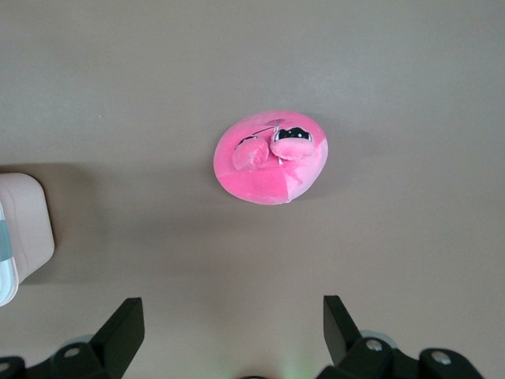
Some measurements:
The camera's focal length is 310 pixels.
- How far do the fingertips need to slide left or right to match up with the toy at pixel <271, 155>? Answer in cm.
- 3.6 centimeters right
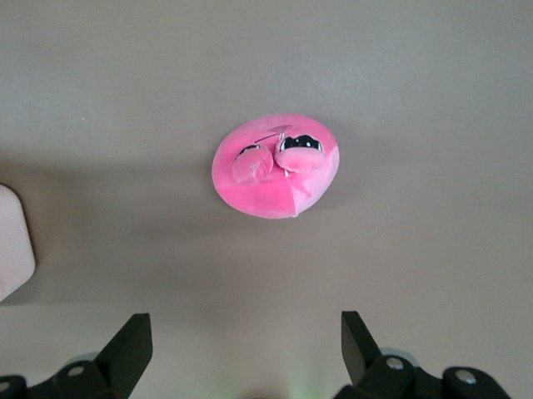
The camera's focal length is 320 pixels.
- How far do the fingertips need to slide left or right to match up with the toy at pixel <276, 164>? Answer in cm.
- 2.3 centimeters right
